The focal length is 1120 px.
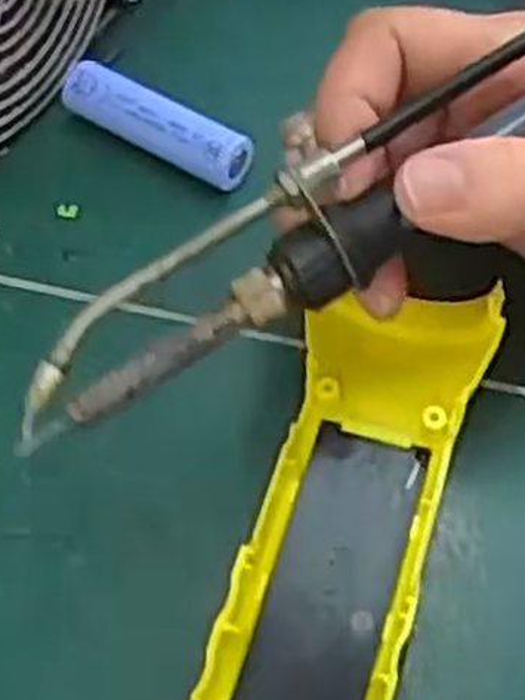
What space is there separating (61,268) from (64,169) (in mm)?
37

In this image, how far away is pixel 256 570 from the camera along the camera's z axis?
280 mm

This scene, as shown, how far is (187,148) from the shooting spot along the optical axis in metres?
0.343

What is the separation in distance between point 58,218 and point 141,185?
28 mm

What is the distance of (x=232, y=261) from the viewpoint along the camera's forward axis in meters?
0.343

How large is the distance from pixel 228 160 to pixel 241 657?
0.146 meters

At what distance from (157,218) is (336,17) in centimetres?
12.1

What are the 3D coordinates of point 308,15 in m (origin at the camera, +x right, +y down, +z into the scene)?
(0.017, -0.126, 0.409)

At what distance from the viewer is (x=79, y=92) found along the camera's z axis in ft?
1.172

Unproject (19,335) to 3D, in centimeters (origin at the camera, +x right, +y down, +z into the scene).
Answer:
(-7.2, -0.5, 33.4)

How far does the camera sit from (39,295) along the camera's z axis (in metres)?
0.341

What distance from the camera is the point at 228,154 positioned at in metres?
0.340

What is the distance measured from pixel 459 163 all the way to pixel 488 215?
0.013 metres

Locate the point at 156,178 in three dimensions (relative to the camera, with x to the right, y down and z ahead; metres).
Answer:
(-0.034, -0.055, 0.355)

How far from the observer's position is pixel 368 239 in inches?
9.93

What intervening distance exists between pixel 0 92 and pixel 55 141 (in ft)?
0.089

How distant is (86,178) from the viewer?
35.7cm

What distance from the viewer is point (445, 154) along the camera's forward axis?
0.792 feet
